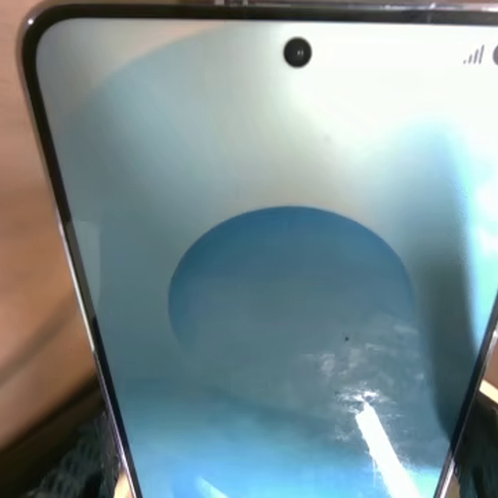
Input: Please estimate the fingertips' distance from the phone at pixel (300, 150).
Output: It measures 5.8 cm.
